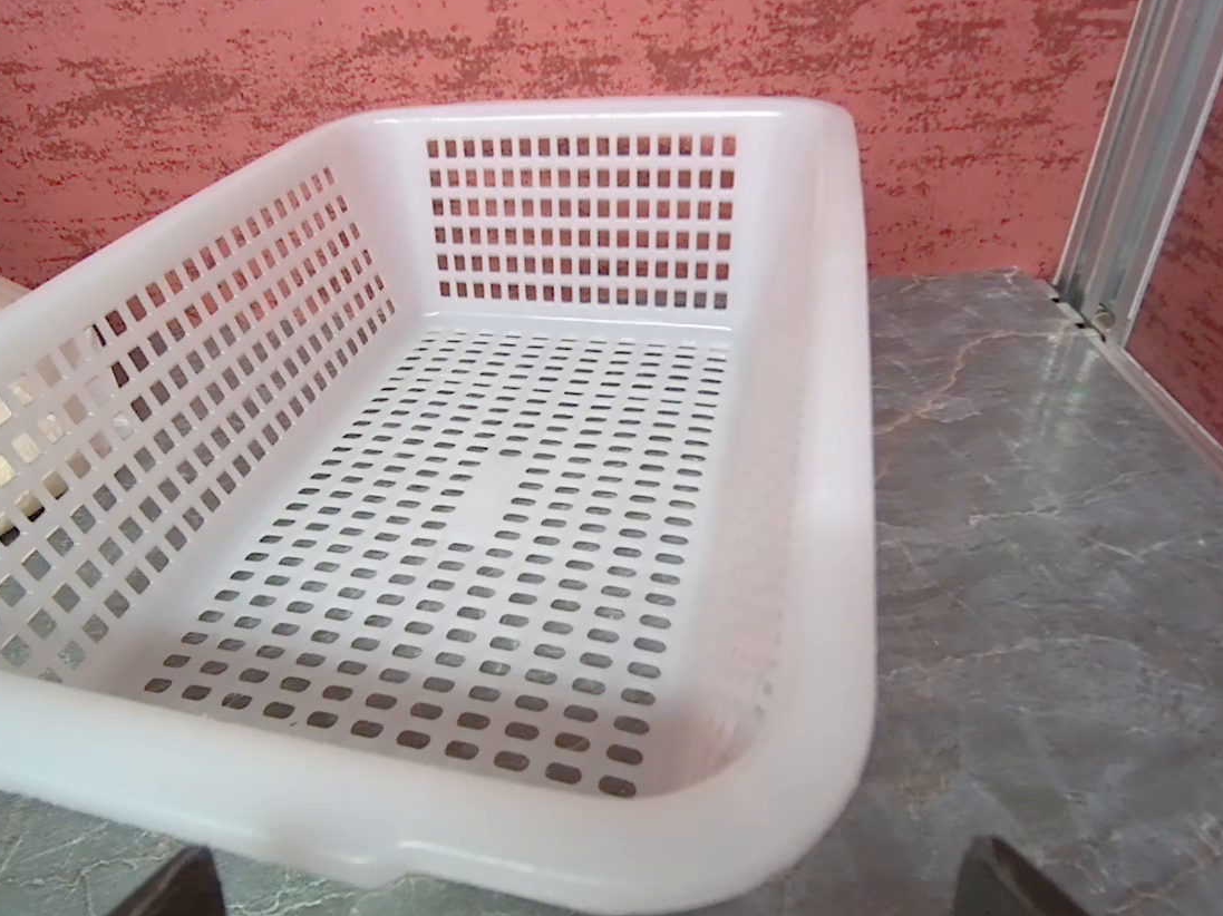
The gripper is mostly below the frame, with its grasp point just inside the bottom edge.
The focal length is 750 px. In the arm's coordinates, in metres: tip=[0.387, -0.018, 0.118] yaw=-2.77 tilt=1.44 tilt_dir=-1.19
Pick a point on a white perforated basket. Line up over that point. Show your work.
White perforated basket: at (331, 806)
Going straight down, the gripper lands at: (585, 912)
Gap right in the picture: about -0.038 m
Gap up in the picture: about 0.015 m
Picture right, in the arm's axes = (cos(yaw), sin(yaw)) = (cos(-2.77), sin(-2.77)) = (-0.932, -0.363)
Picture up, in the arm's axes = (-sin(yaw), cos(yaw)) = (0.363, -0.932)
Move = gap right * picture right + gap up * picture up = -0.038 * (-0.932, -0.363) + 0.015 * (0.363, -0.932) = (0.041, 0.000) m
Target = tip + move = (0.387, -0.018) + (0.041, 0.000) = (0.428, -0.018) m
Distance to move = sqrt(0.041^2 + 0.000^2) = 0.041 m
Already lined up (within 0.02 m)? 0.041 >= 0.02, so no
